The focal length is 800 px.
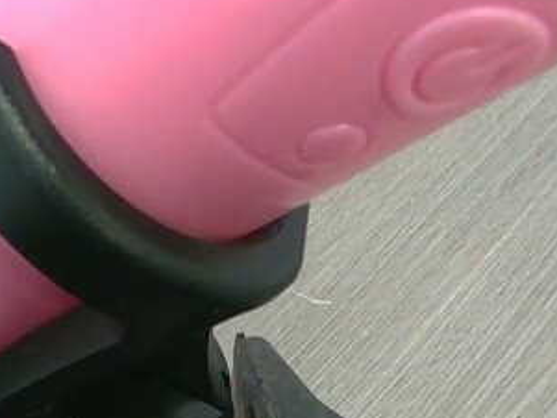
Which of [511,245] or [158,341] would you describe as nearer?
[158,341]

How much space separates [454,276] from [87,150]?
1.009 feet

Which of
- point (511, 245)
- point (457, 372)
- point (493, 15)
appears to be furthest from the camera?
point (511, 245)

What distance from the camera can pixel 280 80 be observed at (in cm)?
5.8

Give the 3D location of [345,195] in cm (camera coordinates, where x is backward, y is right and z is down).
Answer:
(-37.4, 2.9, -0.6)

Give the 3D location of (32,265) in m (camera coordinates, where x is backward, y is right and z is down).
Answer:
(-0.065, -0.021, 0.005)

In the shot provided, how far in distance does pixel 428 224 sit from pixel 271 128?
0.32m

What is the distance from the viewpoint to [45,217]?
0.06 m

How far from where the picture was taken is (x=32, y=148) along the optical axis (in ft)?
0.20

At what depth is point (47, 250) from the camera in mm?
63

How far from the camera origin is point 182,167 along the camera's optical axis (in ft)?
0.20

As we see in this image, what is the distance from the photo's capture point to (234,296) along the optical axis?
68mm

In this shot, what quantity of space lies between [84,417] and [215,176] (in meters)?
0.05

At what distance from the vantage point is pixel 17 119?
2.36 inches

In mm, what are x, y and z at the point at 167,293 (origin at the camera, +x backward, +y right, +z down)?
(-66, -9, 7)

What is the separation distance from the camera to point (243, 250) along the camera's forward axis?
0.07m

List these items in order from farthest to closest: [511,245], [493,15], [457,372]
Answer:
[511,245]
[457,372]
[493,15]

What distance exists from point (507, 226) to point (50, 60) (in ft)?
1.10

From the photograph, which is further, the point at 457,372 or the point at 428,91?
the point at 457,372

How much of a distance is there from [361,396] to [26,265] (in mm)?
260

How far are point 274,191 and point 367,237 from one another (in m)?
0.30

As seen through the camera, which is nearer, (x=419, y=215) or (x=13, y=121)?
(x=13, y=121)

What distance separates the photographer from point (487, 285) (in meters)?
0.35
